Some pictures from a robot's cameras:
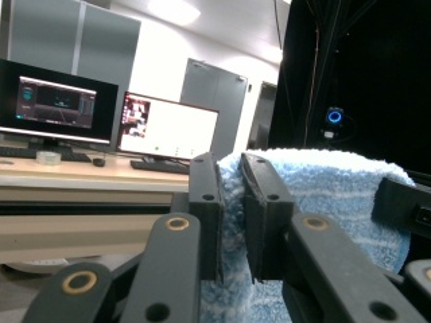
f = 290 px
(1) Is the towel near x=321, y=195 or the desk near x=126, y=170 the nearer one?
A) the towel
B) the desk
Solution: A) the towel
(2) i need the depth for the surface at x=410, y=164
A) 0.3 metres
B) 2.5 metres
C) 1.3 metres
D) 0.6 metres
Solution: C) 1.3 metres
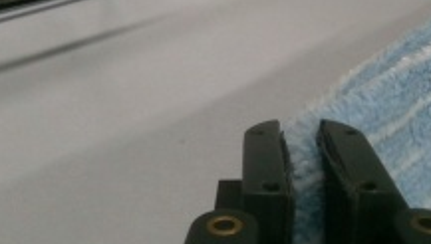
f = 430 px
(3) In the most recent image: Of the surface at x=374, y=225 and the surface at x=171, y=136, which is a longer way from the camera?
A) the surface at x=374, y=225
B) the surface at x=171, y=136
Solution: B) the surface at x=171, y=136
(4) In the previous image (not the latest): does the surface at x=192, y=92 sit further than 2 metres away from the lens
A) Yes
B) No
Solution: A) Yes
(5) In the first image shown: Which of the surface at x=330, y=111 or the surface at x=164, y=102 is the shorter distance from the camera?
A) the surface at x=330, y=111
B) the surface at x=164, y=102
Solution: A) the surface at x=330, y=111
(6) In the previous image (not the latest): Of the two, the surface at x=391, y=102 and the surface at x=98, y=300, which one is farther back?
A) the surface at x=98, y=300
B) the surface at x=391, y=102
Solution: B) the surface at x=391, y=102
